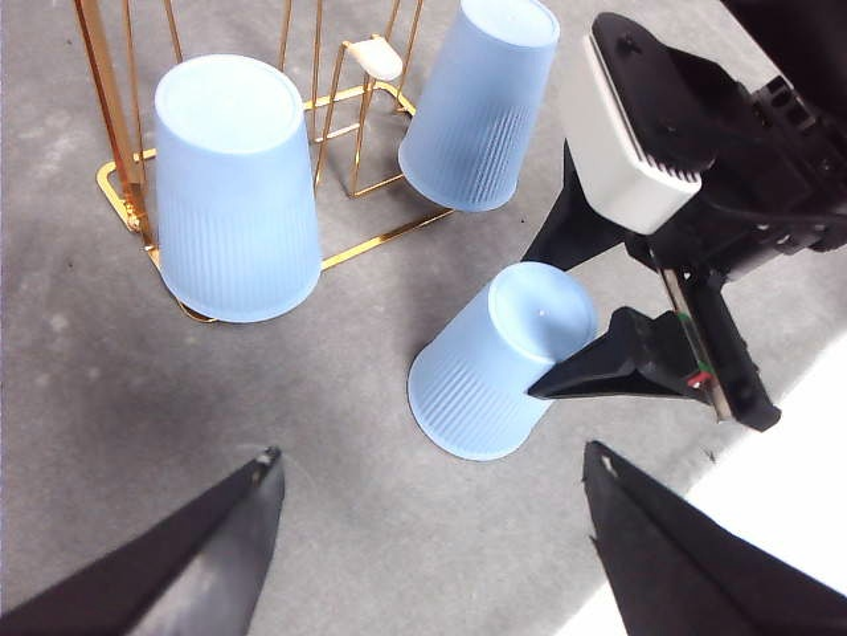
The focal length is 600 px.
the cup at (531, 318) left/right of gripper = right
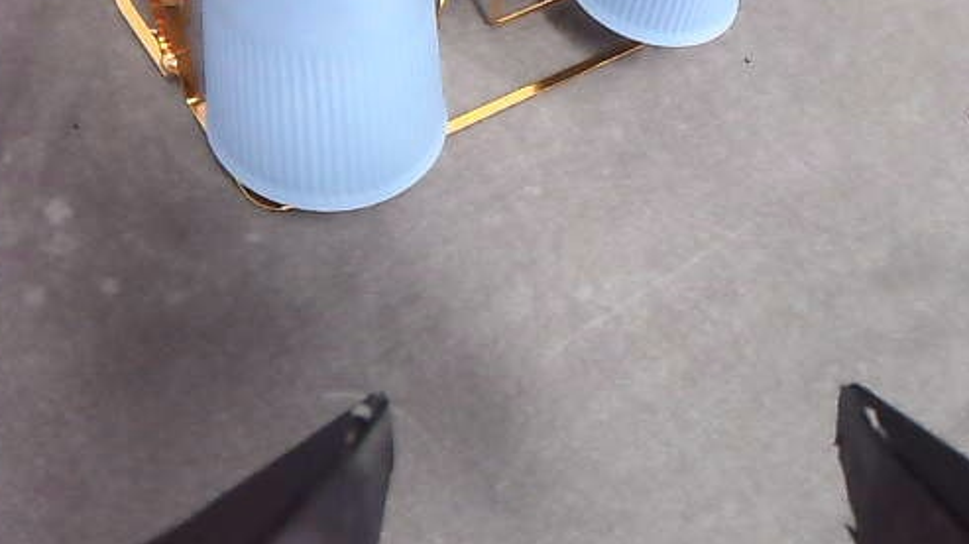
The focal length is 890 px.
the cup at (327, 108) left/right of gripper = left
